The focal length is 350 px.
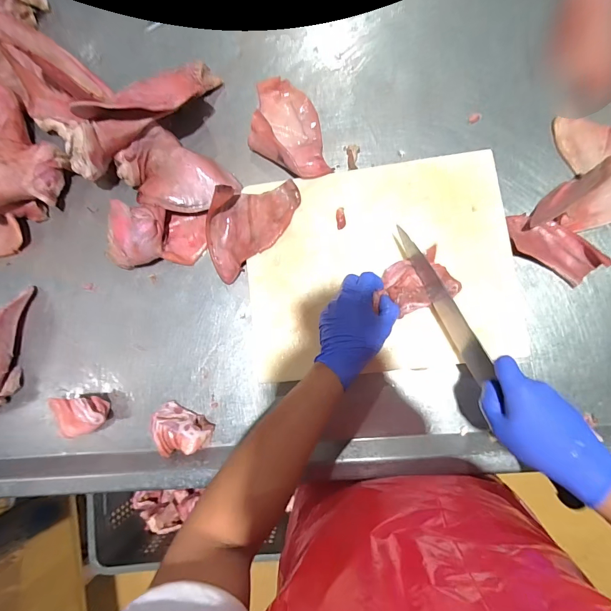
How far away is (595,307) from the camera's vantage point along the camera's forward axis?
0.489 metres

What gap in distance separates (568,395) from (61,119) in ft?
2.823

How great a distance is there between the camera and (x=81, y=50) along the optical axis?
1.889ft

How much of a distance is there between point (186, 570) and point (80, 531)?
3.686 ft

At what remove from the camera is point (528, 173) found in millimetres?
520

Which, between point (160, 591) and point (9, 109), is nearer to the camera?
point (160, 591)

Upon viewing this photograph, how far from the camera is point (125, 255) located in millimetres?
510

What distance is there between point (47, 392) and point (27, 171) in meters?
0.339

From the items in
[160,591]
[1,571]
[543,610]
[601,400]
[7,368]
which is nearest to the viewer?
[543,610]

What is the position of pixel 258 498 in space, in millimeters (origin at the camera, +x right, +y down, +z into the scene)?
(-44, 184, 332)

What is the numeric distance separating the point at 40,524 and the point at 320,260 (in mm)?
1099

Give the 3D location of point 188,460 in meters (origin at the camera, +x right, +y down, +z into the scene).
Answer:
(-0.168, 0.222, 0.500)

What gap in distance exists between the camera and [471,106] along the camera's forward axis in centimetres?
54.1

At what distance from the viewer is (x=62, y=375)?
1.811 feet

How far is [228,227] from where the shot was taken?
0.536 metres

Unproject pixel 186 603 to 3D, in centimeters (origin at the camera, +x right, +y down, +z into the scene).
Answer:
(-8.1, 20.3, 23.8)

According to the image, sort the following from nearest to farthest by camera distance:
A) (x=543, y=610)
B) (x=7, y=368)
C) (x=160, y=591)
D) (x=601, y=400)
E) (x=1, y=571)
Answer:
(x=543, y=610) < (x=160, y=591) < (x=601, y=400) < (x=7, y=368) < (x=1, y=571)

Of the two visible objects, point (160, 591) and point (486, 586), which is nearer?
point (486, 586)

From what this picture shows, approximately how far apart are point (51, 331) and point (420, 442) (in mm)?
594

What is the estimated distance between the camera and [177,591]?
0.809ft

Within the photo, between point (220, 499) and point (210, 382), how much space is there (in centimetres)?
22.5

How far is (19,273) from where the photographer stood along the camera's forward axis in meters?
0.579

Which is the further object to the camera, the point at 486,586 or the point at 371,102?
the point at 371,102
